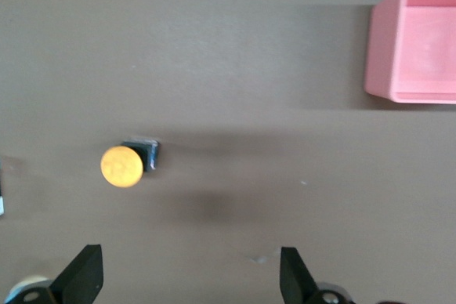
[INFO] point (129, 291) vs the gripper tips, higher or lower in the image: lower
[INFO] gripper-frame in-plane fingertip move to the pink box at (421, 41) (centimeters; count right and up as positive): +24, +15
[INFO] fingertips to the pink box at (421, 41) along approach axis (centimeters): 18
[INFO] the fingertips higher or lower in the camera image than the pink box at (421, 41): lower
